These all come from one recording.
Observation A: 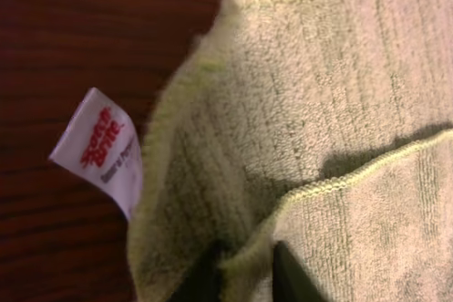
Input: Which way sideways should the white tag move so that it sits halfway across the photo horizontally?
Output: Right
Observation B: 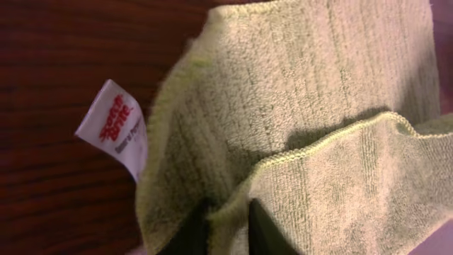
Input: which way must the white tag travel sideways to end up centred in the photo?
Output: Right
